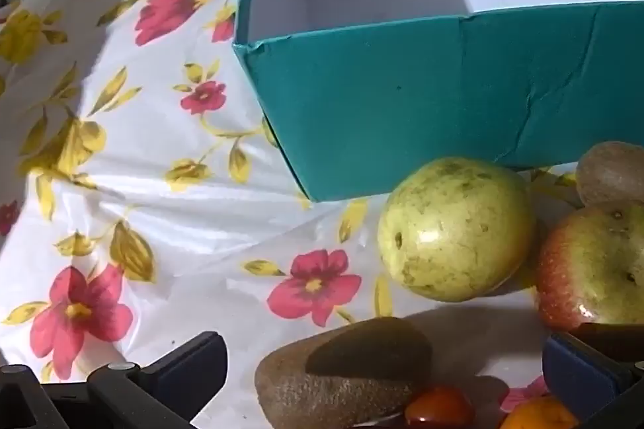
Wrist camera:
### Is the green guava's pixel column index in the image lower than the red-green apple's?
A: yes B: no
A: yes

### If the red-green apple stays put and the cherry tomato at pixel <438, 408> is nudged so they separate, which way is the cherry tomato at pixel <438, 408> nudged, right or left, as the camera sees it?
A: right B: left
B: left

### If only the left half of the picture were kept, would the cherry tomato at pixel <438, 408> be cropped out?
A: yes B: no
A: yes

